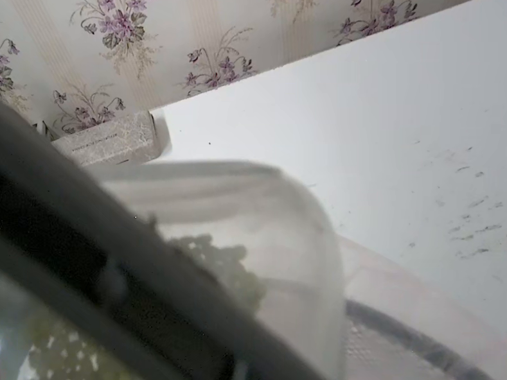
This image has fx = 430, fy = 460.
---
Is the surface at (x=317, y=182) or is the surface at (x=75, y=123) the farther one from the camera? surface at (x=75, y=123)
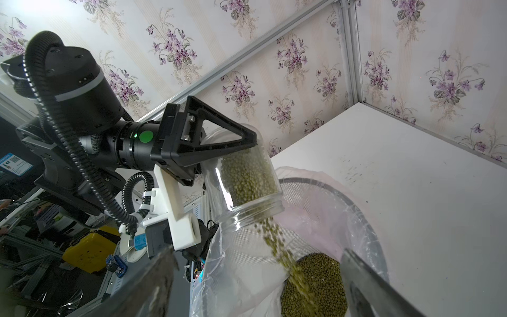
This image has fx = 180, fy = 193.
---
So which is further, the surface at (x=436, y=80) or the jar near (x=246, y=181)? surface at (x=436, y=80)
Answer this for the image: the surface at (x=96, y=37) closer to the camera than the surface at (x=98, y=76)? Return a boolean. false
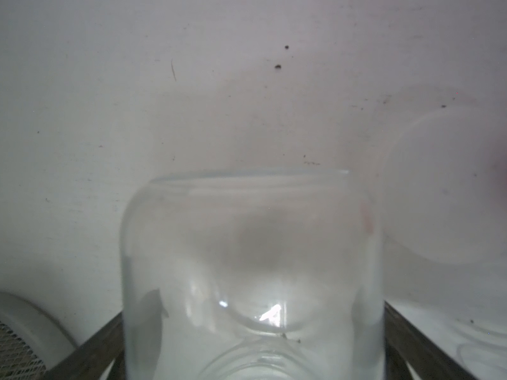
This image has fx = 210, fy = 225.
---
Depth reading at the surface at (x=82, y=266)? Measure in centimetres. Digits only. 14.6
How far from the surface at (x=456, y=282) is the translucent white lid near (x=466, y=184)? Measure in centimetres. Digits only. 4.8
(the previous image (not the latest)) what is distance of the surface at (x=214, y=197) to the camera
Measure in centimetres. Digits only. 19.8
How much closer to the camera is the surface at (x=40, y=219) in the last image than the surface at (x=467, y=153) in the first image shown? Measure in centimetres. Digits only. 38.7
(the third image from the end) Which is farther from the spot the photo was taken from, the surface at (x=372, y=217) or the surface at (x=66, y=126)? surface at (x=66, y=126)
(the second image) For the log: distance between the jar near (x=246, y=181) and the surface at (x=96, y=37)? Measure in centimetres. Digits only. 62.2
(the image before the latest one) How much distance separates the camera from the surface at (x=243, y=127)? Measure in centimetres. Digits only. 20.4
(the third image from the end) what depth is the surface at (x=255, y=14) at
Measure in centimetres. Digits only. 62.6
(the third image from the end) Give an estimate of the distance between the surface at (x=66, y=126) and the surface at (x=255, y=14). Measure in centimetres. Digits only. 33.4
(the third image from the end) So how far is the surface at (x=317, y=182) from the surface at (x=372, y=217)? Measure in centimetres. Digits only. 6.4
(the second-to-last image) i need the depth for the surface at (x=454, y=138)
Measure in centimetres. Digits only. 50.5
